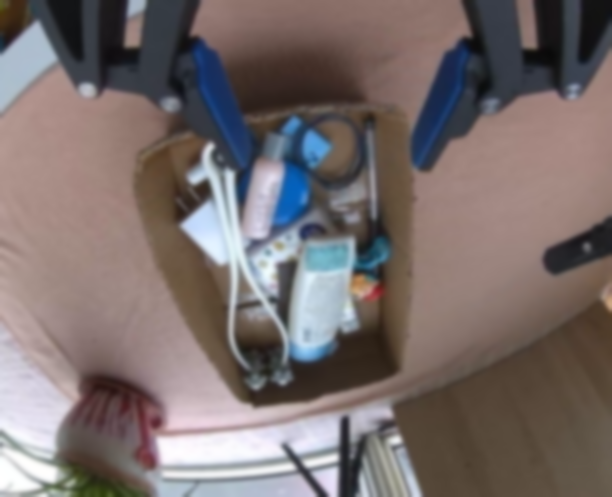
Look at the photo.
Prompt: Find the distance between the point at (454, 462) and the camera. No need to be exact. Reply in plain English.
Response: It's 34 centimeters away.

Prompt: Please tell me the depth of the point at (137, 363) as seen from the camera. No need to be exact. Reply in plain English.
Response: The camera is 32 centimeters from the point at (137, 363).

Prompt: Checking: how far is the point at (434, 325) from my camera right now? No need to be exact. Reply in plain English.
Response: Close to 34 centimeters.

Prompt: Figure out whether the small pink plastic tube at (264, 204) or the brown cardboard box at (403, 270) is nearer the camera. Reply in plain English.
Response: The small pink plastic tube is closer to the camera.

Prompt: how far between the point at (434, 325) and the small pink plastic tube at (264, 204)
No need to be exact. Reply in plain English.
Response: That's roughly 27 centimeters.

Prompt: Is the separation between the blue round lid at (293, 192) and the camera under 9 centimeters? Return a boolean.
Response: False

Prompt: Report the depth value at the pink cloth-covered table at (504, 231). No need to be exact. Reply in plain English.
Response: Estimated at 28 centimeters.

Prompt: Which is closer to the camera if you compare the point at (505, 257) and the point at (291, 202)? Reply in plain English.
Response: The point at (291, 202) is nearer.

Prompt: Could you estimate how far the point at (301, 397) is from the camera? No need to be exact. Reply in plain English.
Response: Maybe 28 centimeters.

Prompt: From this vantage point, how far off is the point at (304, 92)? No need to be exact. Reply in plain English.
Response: Somewhere near 20 centimeters.

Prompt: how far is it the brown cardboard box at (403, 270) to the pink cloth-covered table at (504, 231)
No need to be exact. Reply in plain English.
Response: The distance is about 16 centimeters.

